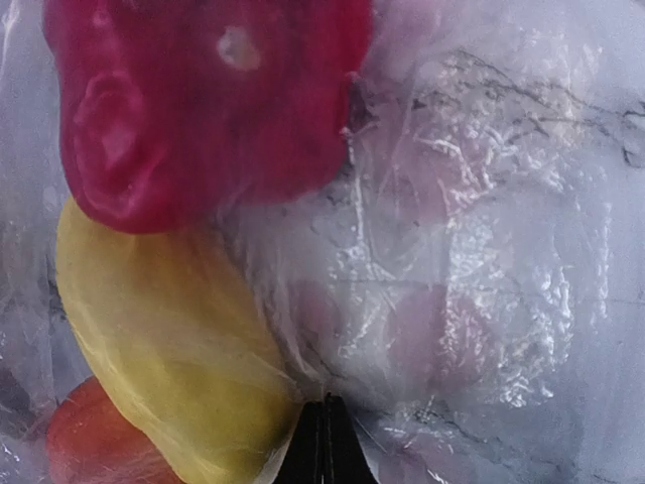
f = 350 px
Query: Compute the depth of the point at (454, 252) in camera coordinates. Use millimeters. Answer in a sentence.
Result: Measured from the camera, the point at (454, 252) is 70 mm away.
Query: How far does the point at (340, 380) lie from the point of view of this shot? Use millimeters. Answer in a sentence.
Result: The distance between the camera and the point at (340, 380) comes out to 88 mm.
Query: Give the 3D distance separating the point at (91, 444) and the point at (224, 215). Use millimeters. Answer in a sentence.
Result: Measured in 3D, the distance from the point at (91, 444) to the point at (224, 215) is 100 mm.
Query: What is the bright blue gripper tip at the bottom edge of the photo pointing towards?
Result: The gripper tip at the bottom edge is black, not bright blue, and it points up into the scene.
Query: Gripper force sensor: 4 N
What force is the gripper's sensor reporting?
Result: The gripper's force sensor reports 4 N.
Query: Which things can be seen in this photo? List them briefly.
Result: red item, yellow item, orange-red item, clear plastic wrapping, black gripper tip
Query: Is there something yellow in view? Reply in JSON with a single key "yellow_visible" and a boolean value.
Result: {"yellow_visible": true}
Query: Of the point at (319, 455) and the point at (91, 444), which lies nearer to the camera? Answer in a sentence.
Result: In this photo, of the point at (319, 455) and the point at (91, 444), the one closer to the camera is the point at (319, 455).
